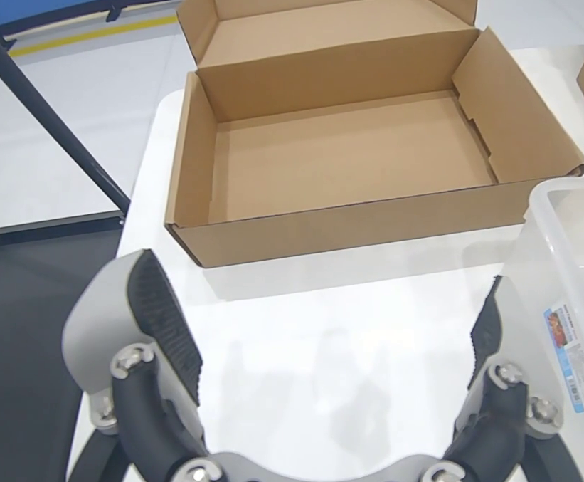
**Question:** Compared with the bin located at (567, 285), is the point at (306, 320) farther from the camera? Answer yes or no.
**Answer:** yes

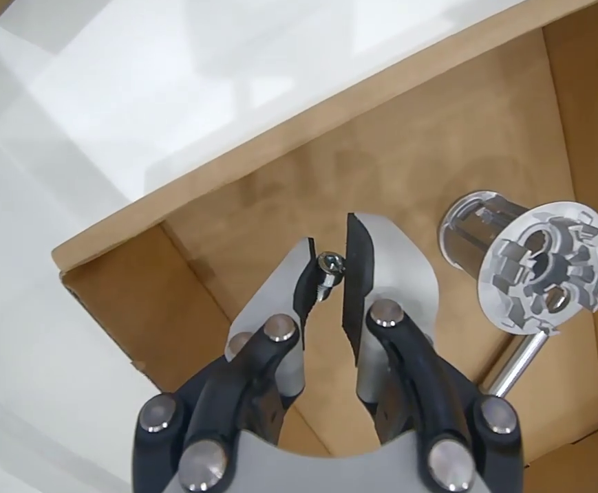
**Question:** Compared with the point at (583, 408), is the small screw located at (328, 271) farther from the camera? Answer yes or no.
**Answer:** no

